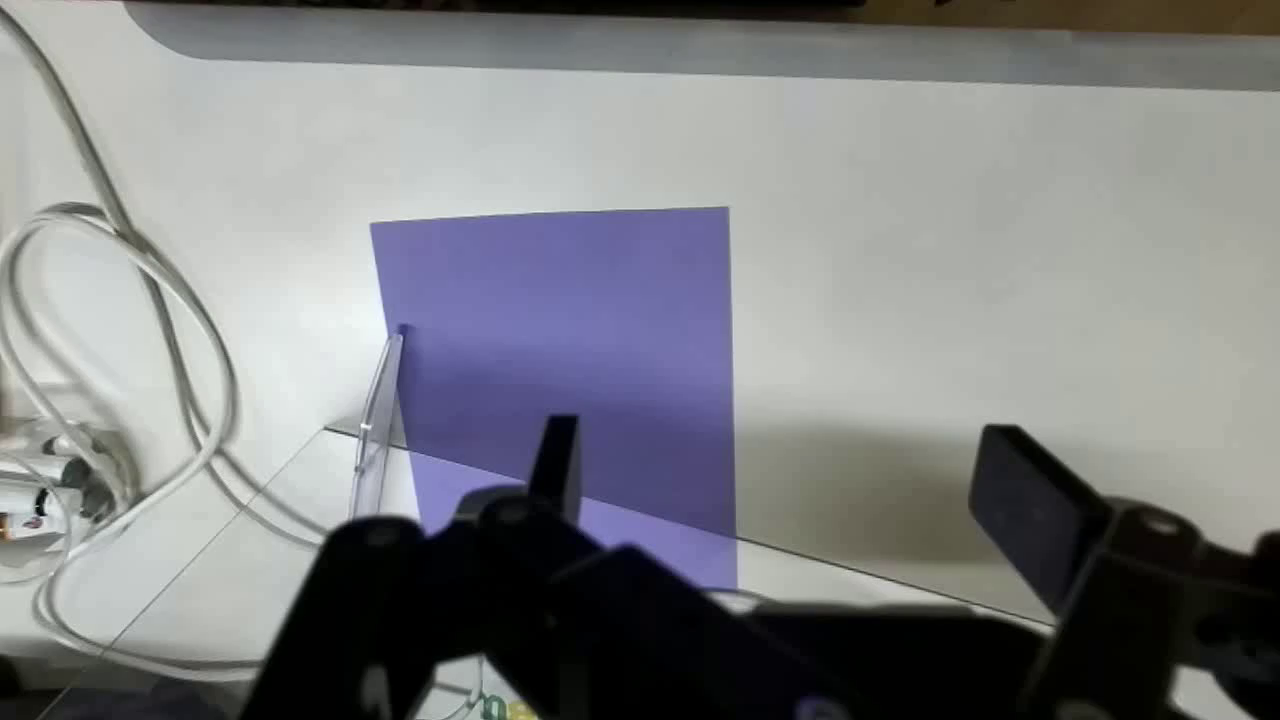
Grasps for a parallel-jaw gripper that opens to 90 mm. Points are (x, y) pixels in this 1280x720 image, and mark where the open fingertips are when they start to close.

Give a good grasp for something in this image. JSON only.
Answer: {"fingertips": [[357, 419], [396, 431]]}

